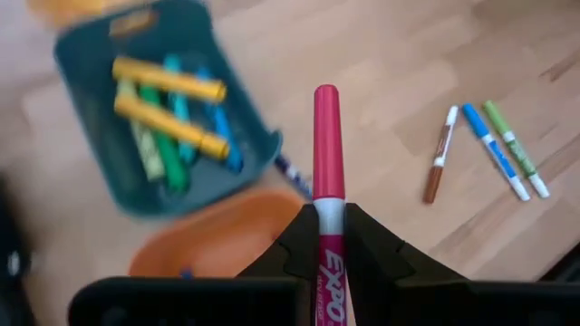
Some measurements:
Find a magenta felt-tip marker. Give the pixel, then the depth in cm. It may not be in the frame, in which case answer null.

(x=328, y=181), 10cm

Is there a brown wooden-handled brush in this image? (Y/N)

N

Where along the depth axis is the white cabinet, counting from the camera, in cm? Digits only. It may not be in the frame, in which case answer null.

null

